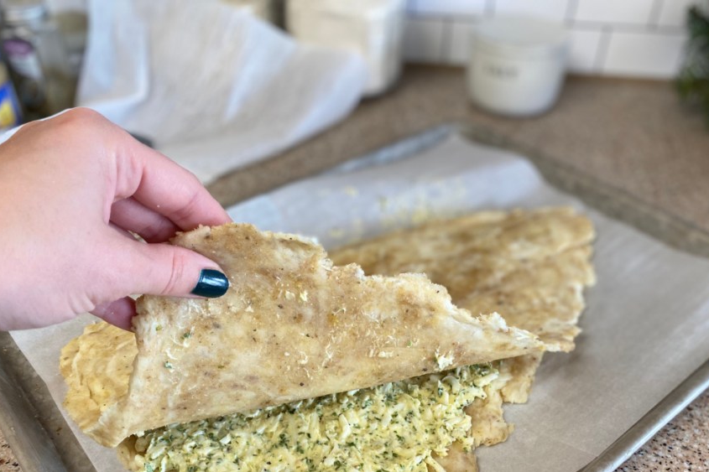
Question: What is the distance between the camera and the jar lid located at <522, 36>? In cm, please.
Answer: 96.4 cm.

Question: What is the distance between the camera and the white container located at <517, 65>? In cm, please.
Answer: 96.8 cm.

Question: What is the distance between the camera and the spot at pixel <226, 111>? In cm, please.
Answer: 100.8 cm.

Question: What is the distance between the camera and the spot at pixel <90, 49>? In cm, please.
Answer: 103.3 cm.

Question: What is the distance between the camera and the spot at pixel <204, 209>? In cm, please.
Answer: 59.6 cm.

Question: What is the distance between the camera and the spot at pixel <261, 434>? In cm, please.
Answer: 62.5 cm.

